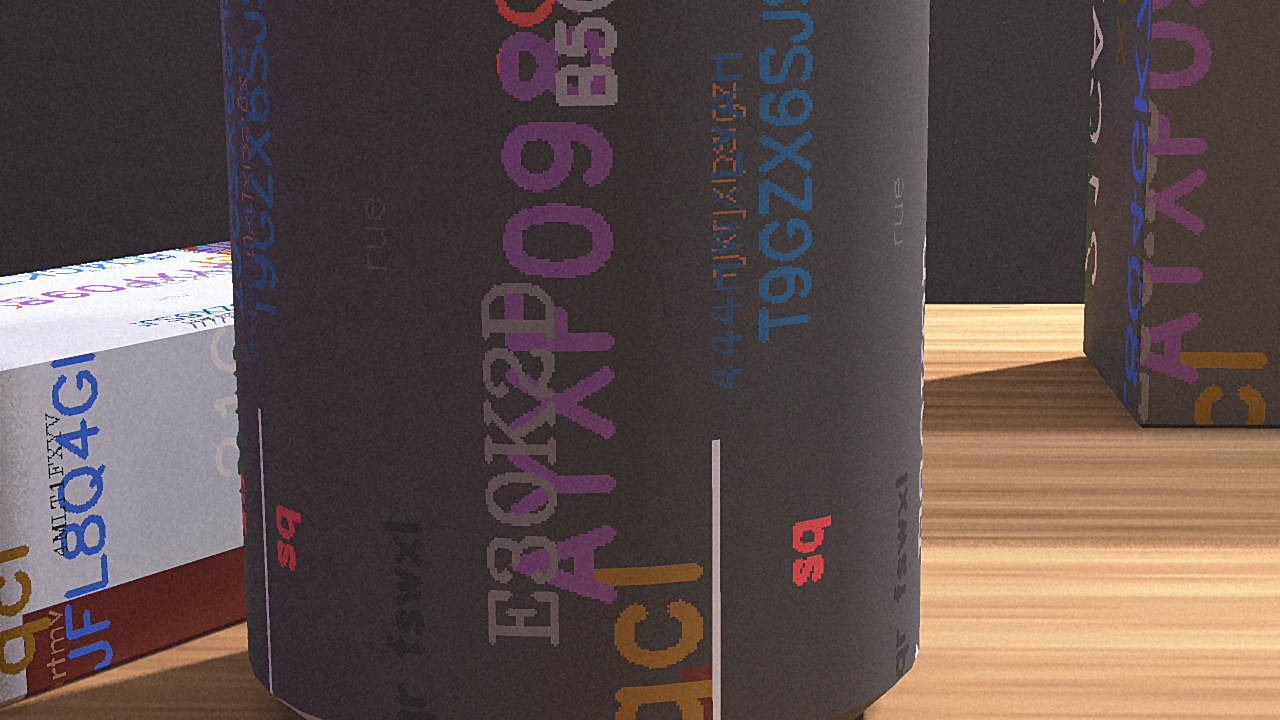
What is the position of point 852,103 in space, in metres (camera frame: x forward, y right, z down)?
(0.205, 0.020, -0.024)

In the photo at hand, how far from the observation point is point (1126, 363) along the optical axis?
376 mm

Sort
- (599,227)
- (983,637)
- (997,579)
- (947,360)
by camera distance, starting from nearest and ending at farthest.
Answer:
(599,227)
(983,637)
(997,579)
(947,360)

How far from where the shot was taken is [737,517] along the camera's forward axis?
20.4cm

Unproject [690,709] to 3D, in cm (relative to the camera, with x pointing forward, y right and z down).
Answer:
(20.6, 0.5, 3.3)

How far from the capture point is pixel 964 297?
79.0 centimetres

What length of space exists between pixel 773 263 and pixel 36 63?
62.0cm

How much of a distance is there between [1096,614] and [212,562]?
0.346 feet

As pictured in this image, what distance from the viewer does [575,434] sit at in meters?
0.199

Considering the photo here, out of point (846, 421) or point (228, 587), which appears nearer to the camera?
point (846, 421)

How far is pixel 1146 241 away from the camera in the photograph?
0.359 meters

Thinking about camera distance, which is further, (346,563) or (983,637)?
(983,637)

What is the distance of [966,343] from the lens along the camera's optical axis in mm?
442

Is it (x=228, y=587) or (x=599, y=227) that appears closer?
(x=599, y=227)

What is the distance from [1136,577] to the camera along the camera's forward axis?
281mm

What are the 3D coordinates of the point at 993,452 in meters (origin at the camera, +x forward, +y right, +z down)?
(0.349, 0.056, 0.015)

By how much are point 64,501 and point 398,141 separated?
6.9 centimetres

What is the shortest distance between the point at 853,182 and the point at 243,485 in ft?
0.232

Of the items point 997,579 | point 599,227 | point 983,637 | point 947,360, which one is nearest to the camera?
point 599,227

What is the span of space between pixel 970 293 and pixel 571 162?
0.608m

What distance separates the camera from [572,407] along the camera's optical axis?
7.81 inches

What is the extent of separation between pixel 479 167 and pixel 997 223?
0.607 meters

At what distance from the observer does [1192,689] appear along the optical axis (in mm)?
239
